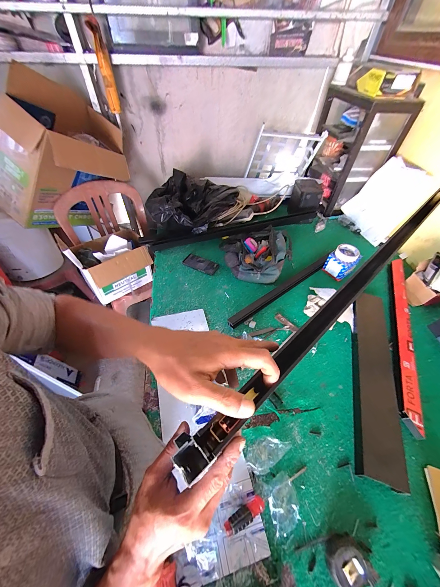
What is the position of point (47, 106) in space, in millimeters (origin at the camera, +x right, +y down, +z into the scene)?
(-789, -856, 1013)

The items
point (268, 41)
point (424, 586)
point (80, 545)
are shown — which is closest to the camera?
point (80, 545)

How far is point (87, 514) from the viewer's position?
0.223m

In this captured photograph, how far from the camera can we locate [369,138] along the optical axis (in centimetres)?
108.7

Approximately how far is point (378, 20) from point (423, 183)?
2.529 feet

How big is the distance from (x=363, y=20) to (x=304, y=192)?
0.773 m

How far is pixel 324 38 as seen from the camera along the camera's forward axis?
1.057 metres

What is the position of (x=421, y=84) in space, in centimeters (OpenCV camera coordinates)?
(84.0, -87.0, 92.2)

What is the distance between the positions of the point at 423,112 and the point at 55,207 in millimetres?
1713

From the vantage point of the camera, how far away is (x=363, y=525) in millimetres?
504

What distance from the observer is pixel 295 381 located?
704 millimetres

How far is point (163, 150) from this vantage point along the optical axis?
1.277 m

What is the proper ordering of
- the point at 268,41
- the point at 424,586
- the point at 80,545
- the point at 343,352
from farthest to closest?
the point at 268,41 → the point at 343,352 → the point at 424,586 → the point at 80,545

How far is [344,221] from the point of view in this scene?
1247 millimetres

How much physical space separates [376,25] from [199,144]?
3.106 ft

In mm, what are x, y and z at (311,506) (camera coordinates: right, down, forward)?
(216, 500, 522)

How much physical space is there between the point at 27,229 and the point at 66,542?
1.221m

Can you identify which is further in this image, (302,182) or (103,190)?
(302,182)

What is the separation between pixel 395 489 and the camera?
0.532 metres

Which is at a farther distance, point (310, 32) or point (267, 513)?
point (310, 32)

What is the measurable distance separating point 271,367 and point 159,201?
3.388ft

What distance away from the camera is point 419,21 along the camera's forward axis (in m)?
0.987

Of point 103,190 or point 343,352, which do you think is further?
point 103,190
